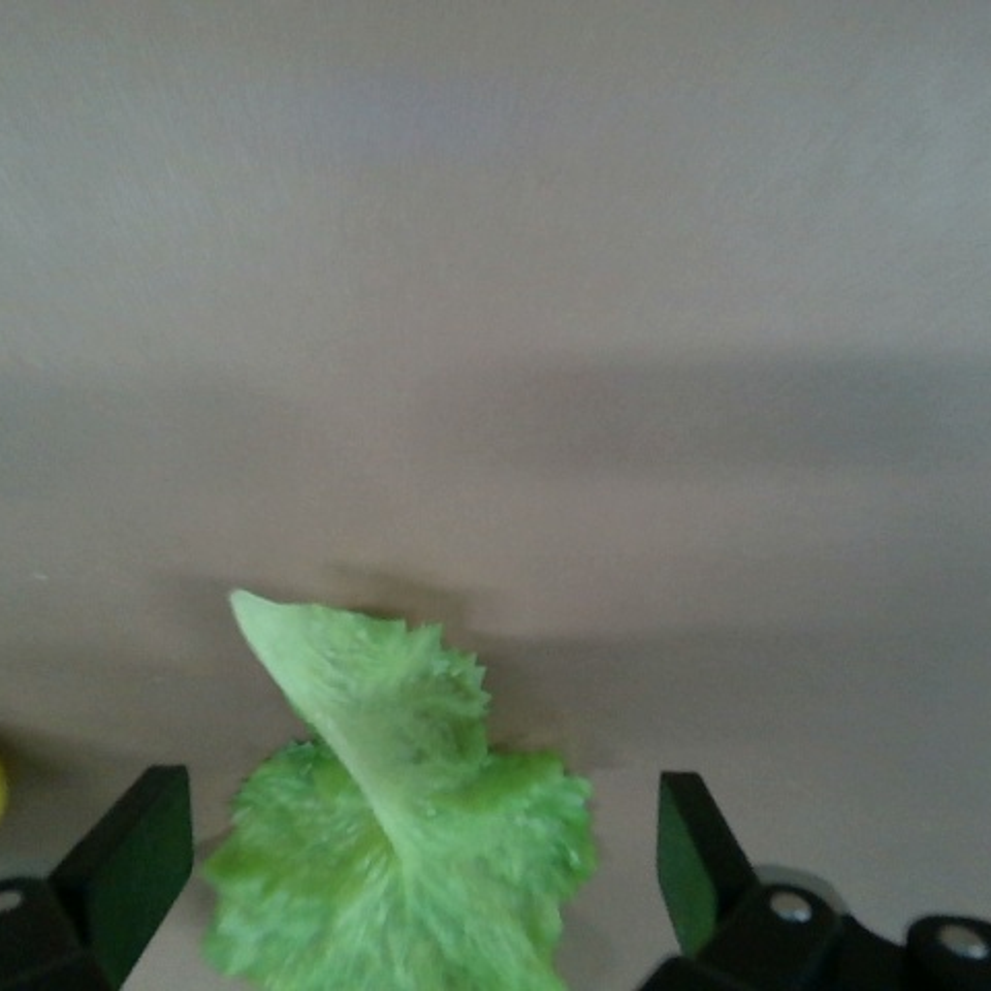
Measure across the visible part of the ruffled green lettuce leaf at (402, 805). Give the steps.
Physical size ≈ 10.9 cm
Endpoints: (240, 789), (591, 824)
Apparent size = √((591 - 240)² + (824 - 789)²) = 353 px
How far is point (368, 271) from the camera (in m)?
0.208
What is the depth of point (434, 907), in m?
0.235
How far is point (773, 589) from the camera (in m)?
0.236
